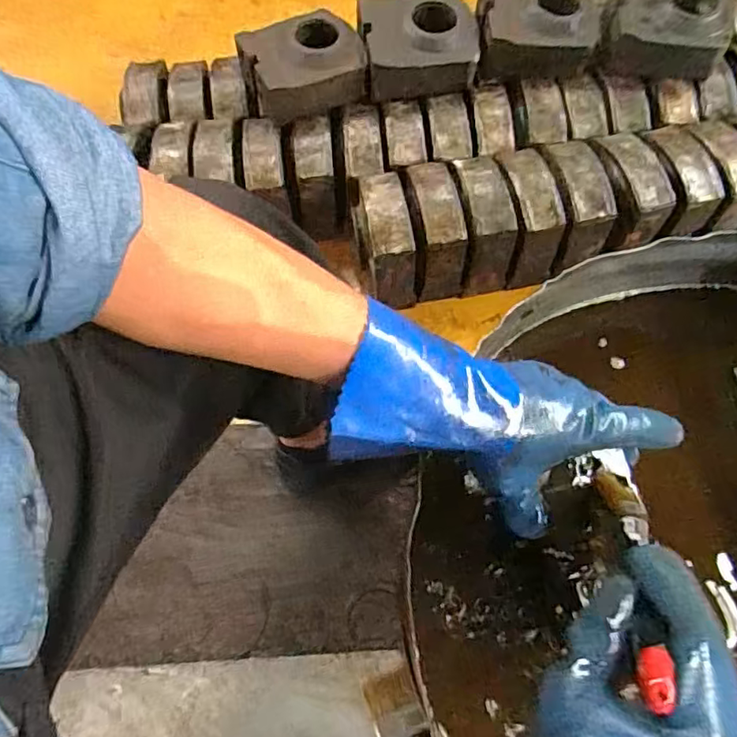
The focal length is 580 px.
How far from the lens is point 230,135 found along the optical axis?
1005mm

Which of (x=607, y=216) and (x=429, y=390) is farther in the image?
(x=607, y=216)

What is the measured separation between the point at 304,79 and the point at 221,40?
76.5 cm

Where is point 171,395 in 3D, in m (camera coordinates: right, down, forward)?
(-0.139, 0.019, 0.410)

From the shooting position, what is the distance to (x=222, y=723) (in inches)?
28.62

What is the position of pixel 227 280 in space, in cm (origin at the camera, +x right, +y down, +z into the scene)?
(-7.8, -4.9, 32.4)

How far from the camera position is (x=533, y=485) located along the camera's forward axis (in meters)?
0.403

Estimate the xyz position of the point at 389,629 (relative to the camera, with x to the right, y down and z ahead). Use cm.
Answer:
(2.7, 33.8, 75.6)

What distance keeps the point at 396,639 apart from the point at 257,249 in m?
0.592

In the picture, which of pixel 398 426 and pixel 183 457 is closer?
pixel 398 426

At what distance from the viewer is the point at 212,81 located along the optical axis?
1.056 m

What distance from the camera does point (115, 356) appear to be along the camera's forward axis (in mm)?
381

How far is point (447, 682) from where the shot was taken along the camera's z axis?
46.7cm

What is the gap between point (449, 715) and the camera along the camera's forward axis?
456mm

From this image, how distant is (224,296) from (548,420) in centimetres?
22.0

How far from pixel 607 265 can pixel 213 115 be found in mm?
776

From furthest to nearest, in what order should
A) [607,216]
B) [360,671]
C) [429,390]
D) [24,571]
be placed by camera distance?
[607,216], [360,671], [429,390], [24,571]

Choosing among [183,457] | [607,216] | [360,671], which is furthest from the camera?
[607,216]

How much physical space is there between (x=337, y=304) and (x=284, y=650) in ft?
1.892

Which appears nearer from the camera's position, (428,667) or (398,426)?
(398,426)

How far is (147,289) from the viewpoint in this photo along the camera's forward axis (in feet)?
1.046

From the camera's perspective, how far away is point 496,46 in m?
0.976

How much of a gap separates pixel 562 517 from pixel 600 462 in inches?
2.91
